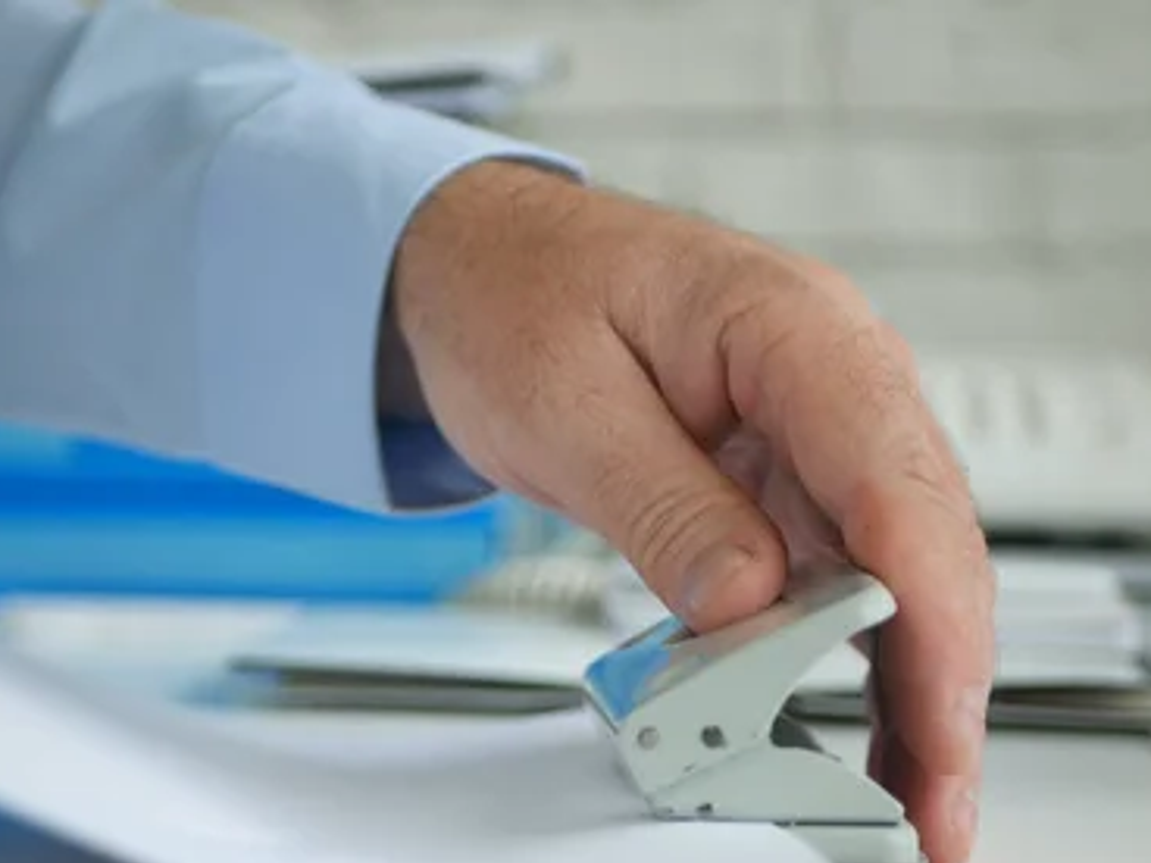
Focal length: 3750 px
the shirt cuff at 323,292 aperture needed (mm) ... 80
